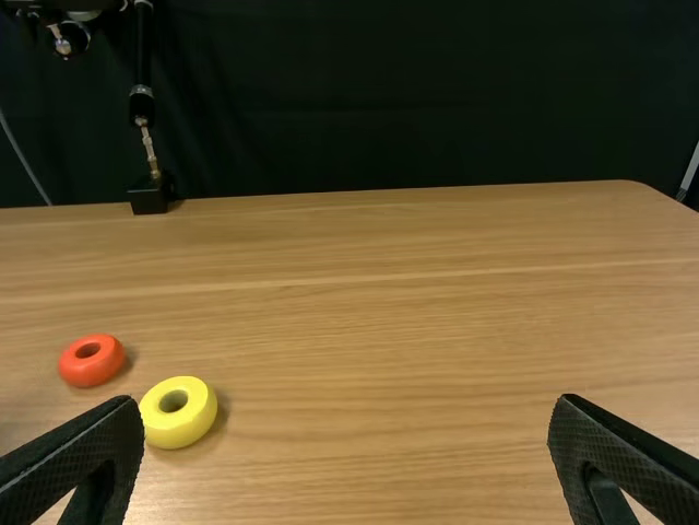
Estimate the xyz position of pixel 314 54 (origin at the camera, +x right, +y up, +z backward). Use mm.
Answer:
(-43, 315, -633)

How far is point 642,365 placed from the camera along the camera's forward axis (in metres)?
0.310

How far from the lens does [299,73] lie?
645 millimetres

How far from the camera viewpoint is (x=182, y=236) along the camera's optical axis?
20.18 inches

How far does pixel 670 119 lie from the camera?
705mm

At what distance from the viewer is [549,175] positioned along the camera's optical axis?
0.744m

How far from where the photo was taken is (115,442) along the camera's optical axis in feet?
0.279

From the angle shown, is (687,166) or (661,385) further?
(687,166)

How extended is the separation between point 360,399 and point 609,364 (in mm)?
188

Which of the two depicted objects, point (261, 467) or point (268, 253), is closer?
point (261, 467)

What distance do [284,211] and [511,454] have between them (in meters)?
0.404

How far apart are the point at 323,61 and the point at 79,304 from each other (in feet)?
1.556

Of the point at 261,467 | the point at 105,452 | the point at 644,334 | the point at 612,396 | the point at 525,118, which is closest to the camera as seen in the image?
the point at 105,452

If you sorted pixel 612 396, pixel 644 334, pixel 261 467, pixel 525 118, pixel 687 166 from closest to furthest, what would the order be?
pixel 261 467 → pixel 612 396 → pixel 644 334 → pixel 525 118 → pixel 687 166

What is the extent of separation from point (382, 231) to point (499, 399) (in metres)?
0.263

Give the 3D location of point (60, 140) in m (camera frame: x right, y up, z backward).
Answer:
(-0.443, 0.195, -0.659)

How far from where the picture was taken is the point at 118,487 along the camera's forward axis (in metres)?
0.086

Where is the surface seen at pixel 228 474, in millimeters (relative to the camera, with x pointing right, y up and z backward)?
(-67, -123, -247)

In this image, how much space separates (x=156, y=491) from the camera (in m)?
0.239

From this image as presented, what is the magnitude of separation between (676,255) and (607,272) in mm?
95

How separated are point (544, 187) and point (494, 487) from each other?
1.621ft

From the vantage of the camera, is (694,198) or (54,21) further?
(694,198)

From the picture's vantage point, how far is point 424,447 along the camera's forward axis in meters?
0.258
